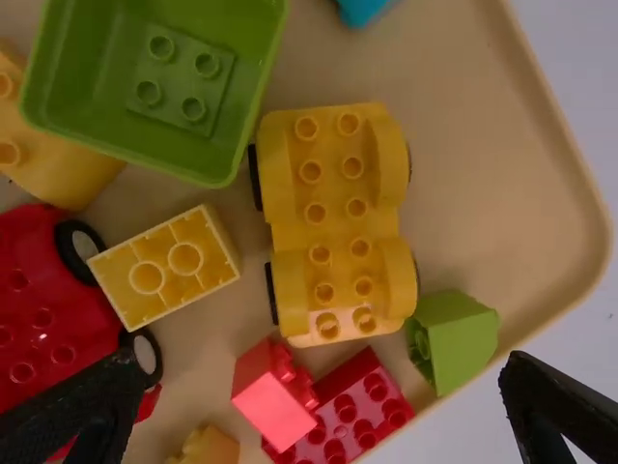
- Set the gripper width for the pink-red block at (273,395): how wide is it, in centimeters? Round it. Don't use digits.
- four centimetres
- Judging from the image, how far is the yellow block at (183,260) from the pink-red block at (273,395), in centimeters? Round it. Don't use digits.
- six centimetres
- The green hollow block at (451,331) is how far from the camera, in centimeters? Round it. Don't use digits.
- sixteen centimetres
